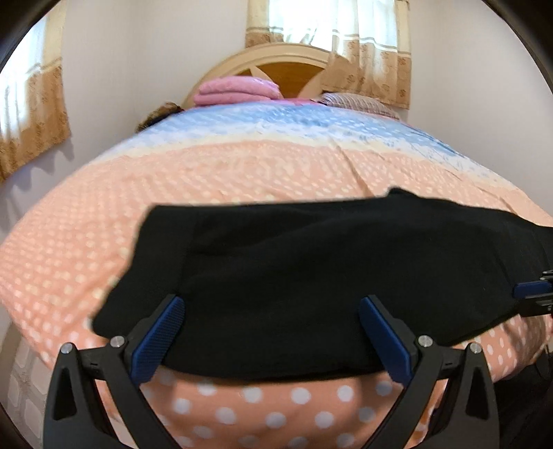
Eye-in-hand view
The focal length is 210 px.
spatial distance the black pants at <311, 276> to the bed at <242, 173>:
8.1 inches
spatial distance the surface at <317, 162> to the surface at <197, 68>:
72.4 inches
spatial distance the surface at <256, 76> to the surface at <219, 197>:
68.6 inches
